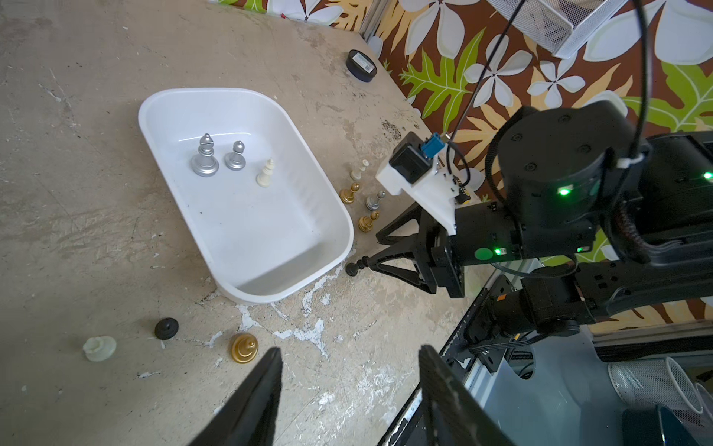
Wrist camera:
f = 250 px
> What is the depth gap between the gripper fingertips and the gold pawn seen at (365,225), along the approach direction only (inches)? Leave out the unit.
11.4
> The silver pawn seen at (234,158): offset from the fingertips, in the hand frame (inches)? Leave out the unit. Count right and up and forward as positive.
-6.2, 0.2, 10.5
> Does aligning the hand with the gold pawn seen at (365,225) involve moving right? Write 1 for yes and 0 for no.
1
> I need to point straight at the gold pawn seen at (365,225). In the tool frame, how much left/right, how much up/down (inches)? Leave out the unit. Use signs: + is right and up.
0.7, -4.0
